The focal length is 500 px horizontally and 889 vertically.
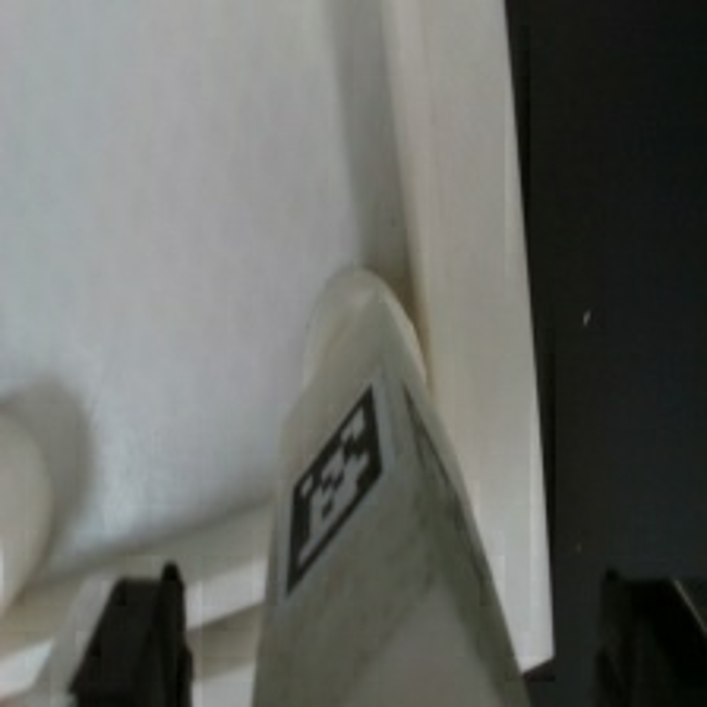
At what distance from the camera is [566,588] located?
0.173 meters

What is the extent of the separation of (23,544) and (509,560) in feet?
0.453

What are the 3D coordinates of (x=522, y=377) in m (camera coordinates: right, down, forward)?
(0.044, 0.004, 0.134)

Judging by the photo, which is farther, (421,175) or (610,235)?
(610,235)

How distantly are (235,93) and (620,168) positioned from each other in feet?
0.394

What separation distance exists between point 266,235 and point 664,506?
14.4 centimetres

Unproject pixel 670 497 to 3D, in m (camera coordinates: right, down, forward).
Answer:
(0.107, 0.029, 0.172)

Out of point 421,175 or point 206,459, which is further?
point 206,459

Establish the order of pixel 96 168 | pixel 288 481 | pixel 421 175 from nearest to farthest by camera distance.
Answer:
pixel 288 481, pixel 421 175, pixel 96 168

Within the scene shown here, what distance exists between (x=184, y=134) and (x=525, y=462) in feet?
0.364

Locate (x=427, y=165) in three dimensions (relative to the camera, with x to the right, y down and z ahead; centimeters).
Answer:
(1.7, -2.6, 12.6)

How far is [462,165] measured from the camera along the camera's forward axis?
127 millimetres

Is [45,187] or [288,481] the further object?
[45,187]

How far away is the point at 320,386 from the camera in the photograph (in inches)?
4.54

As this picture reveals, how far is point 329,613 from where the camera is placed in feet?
0.227

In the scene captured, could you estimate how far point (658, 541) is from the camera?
17.4cm

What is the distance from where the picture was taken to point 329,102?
0.149m

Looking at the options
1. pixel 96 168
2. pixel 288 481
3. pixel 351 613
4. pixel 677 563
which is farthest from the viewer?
pixel 677 563

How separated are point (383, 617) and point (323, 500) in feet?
0.090

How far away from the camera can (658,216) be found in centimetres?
16.1

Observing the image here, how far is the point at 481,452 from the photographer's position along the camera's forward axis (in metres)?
0.135

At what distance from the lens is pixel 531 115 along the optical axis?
155 millimetres

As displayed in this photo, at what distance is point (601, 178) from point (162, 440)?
14.6 cm
